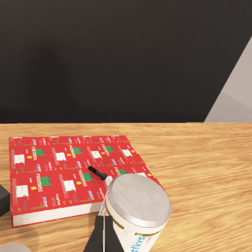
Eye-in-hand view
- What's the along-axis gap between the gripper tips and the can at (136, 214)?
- 65 millimetres
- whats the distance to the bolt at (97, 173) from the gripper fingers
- 210 millimetres
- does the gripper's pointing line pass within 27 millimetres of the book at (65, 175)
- no
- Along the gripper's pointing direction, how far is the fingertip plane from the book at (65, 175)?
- 201 millimetres
